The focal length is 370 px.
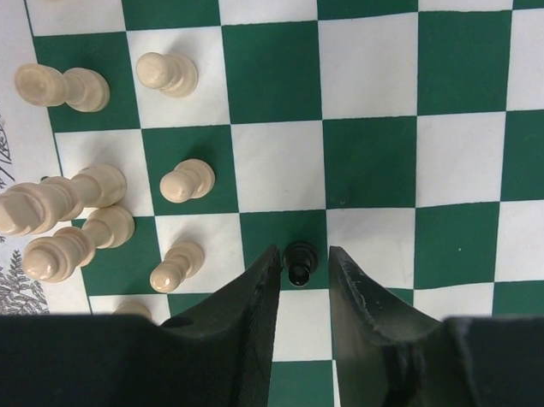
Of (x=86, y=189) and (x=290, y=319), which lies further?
(x=290, y=319)

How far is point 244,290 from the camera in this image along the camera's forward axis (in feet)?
0.312

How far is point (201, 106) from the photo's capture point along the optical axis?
5.97 inches

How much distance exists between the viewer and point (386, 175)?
14.9 centimetres

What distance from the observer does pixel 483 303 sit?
157 millimetres

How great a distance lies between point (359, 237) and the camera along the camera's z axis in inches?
6.17

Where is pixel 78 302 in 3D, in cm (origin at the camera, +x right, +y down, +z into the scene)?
(-8.9, 4.6, 17.9)

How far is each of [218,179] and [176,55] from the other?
50 millimetres

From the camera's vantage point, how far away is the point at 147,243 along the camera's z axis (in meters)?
0.168

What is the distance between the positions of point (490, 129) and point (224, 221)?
4.57 inches

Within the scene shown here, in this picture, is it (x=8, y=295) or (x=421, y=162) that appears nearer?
(x=421, y=162)

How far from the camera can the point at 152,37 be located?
0.148m

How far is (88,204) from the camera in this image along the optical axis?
0.144 m

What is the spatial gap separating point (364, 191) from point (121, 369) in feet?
0.432

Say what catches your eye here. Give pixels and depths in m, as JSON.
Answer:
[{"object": "small black pawn", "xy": [300, 270], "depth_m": 0.147}, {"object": "board", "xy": [368, 161], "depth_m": 0.149}]

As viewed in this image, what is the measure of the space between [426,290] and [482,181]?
2.08 inches

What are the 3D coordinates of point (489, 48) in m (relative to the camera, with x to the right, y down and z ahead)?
(0.083, -0.059, 0.134)
